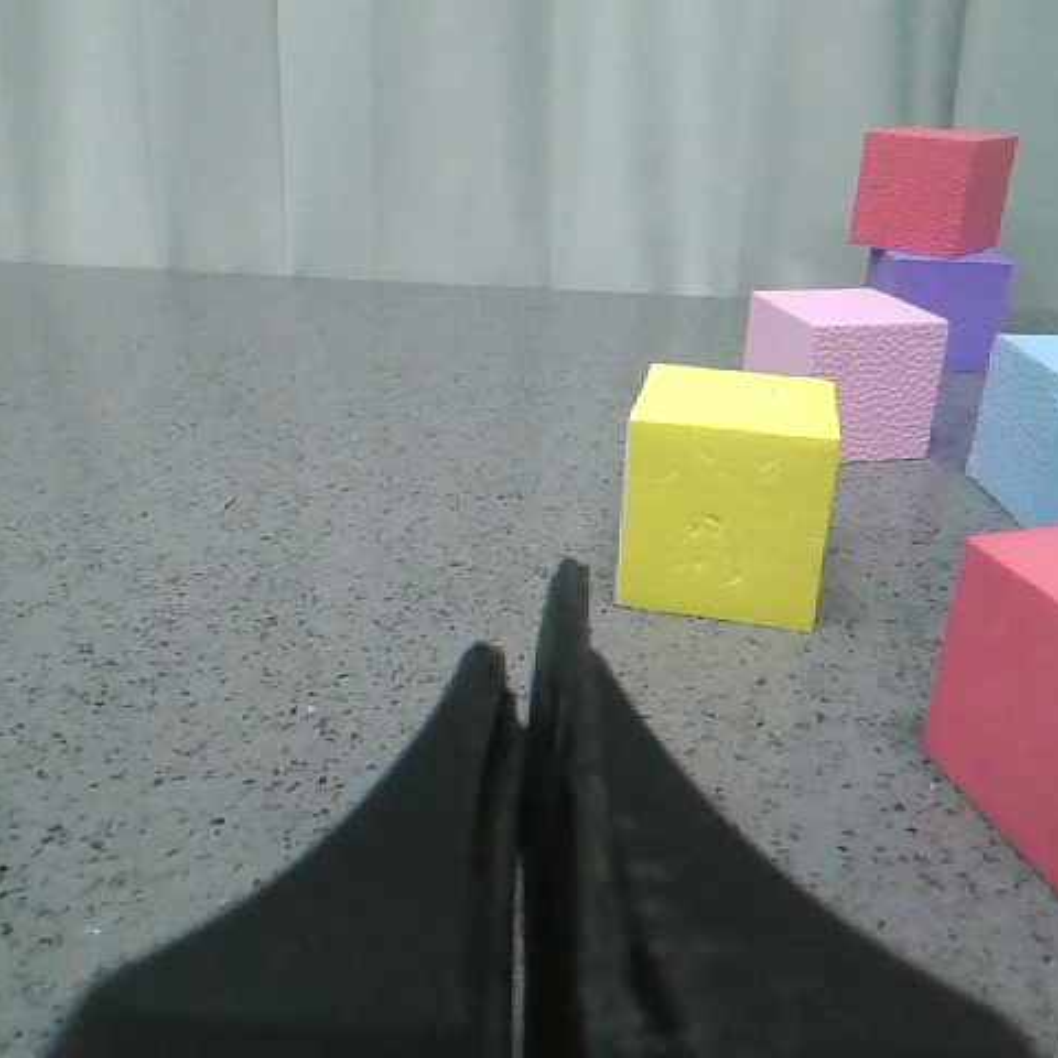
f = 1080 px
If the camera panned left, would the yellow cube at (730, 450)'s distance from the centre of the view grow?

yes

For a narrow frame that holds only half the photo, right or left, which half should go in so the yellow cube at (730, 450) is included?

right

